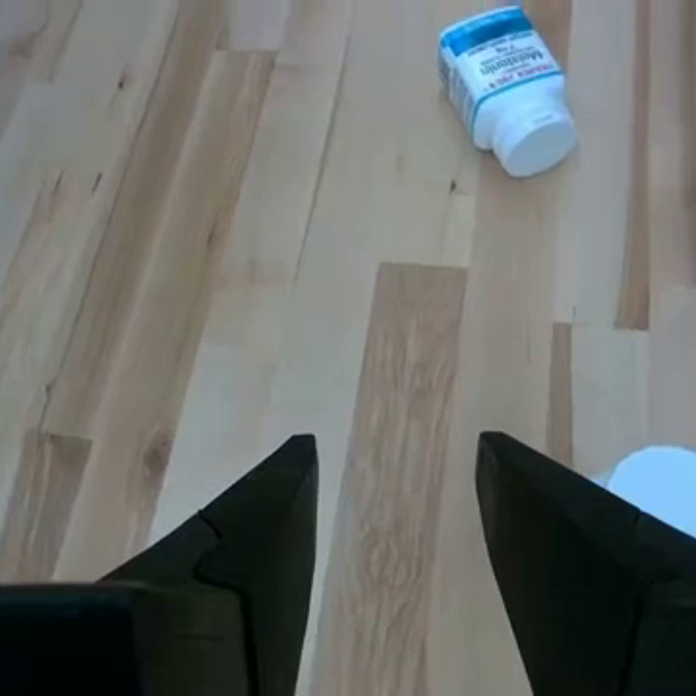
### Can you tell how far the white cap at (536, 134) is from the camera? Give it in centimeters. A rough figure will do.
Close to 31 centimeters.

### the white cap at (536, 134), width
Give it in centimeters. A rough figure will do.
Somewhere near 4 centimeters.

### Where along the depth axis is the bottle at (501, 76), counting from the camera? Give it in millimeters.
Depth: 315 millimeters.

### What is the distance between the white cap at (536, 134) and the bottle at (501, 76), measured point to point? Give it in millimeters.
It's about 36 millimeters.

